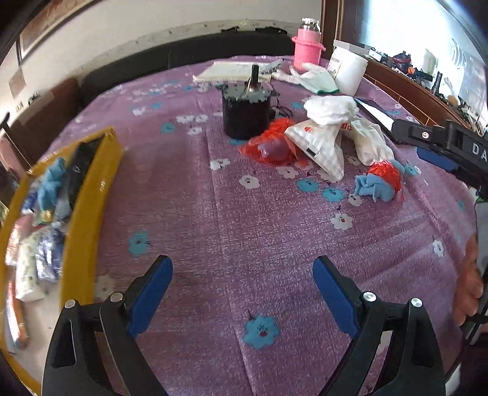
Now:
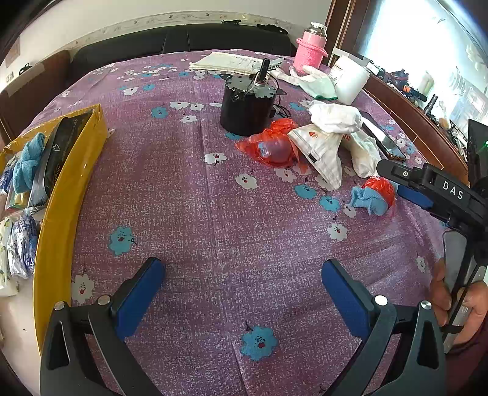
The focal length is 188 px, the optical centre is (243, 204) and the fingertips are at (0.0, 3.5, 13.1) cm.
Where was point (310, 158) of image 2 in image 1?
[309, 152]
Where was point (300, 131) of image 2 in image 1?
[295, 128]
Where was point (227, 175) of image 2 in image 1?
[231, 178]
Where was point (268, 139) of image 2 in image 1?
[265, 140]
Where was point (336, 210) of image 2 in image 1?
[340, 200]
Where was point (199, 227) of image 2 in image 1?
[206, 227]
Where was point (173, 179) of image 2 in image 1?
[183, 186]
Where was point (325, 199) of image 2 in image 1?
[328, 190]
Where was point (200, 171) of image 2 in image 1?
[206, 177]
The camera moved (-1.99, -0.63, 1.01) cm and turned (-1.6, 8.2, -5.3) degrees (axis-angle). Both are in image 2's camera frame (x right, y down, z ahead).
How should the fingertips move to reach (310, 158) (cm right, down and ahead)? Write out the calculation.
Match in image 1: (309, 152)
Lens distortion: small
With the camera's turn undone = (309, 152) rotated by (1.6, -8.2, 5.3) degrees = (285, 153)
Disparity in x = 285 - 310 = -25 px
Pixels from centre = 285 - 243 = 42 px
Depth = (focal length * move right - pixels from centre * move ahead) / disparity = (188 * (-1.99) - 42 * 1.01) / (-25) = (-374.12 - 42.42) / (-25) = -416.54 / (-25) = 16.7 cm
Right of the camera: about 6.4 cm
Down from the camera: about -4.4 cm
From the fingertips = (right, down, depth) - fingertips = (6.4, -4.4, 16.7) - (0.0, 3.5, 13.1) = (6.4, -7.9, 3.6) cm
If I closed now, would that point be between the fingertips? no
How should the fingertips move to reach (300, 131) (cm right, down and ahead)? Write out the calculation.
Match in image 1: (295, 128)
Lens distortion: small
With the camera's turn undone = (295, 128) rotated by (1.6, -8.2, 5.3) degrees = (274, 128)
Disparity in x = 274 - 300 = -26 px
Pixels from centre = 274 - 243 = 31 px
Depth = (focal length * move right - pixels from centre * move ahead) / disparity = (188 * (-1.99) - 31 * 1.01) / (-26) = (-374.12 - 31.31) / (-26) = -405.43 / (-26) = 15.6 cm
Right of the camera: about 5.2 cm
Down from the camera: about -6.7 cm
From the fingertips = (right, down, depth) - fingertips = (5.2, -6.7, 15.6) - (0.0, 3.5, 13.1) = (5.2, -10.2, 2.5) cm
If I closed now, would that point be between the fingertips? no
